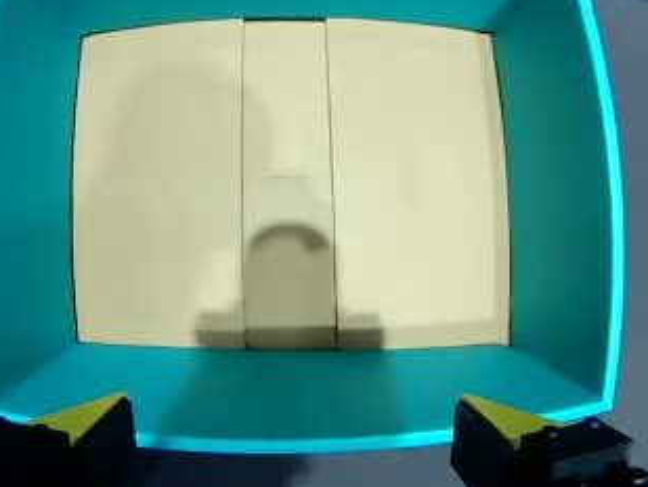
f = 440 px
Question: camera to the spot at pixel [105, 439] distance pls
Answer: 9.1cm

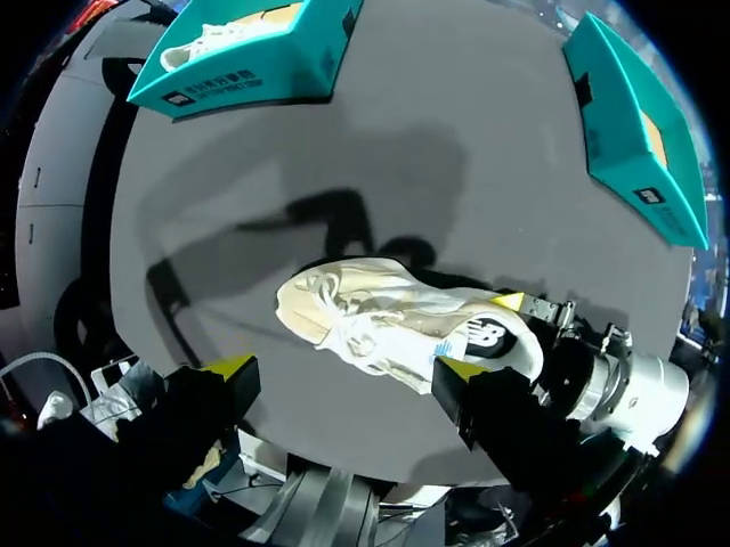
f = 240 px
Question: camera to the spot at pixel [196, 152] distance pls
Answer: 32.6cm

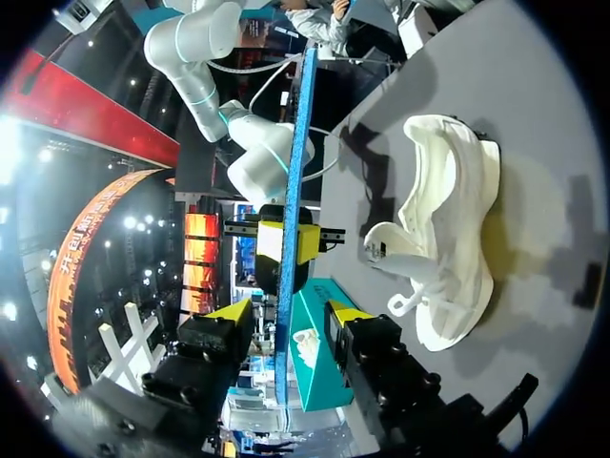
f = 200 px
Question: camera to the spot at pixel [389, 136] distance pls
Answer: 39.8cm

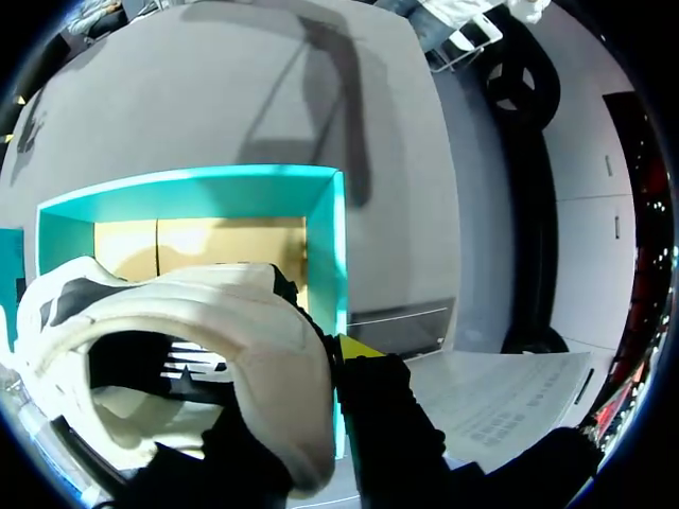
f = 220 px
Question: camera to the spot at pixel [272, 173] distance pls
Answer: 15.4cm

